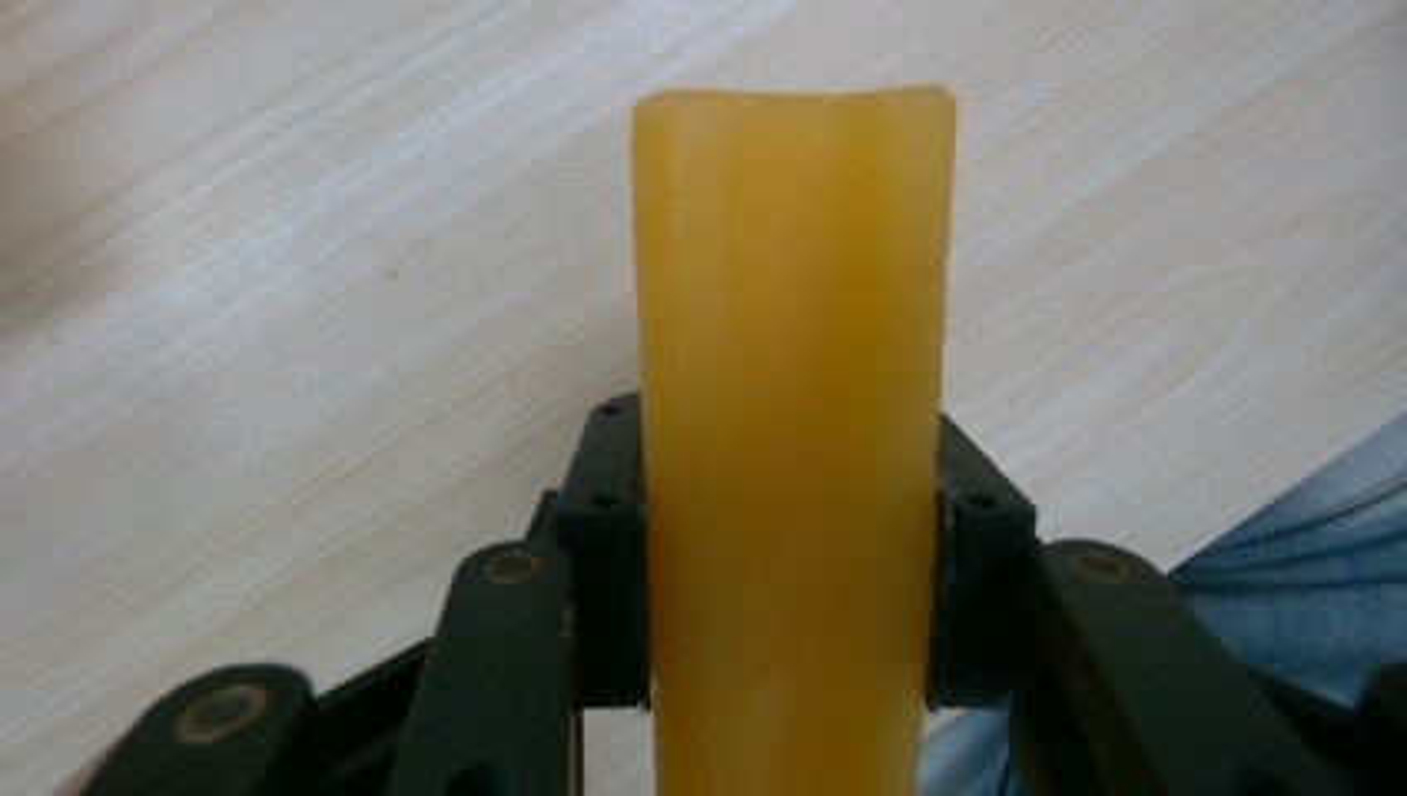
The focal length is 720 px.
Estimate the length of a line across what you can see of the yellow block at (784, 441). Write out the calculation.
Real span ≈ 3.1 cm
Endpoints: (645, 441), (934, 441)
Span in pixels = 934 − 645 = 289 px
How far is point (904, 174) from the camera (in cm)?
6.9
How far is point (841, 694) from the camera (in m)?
0.080
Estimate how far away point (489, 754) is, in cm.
5.0
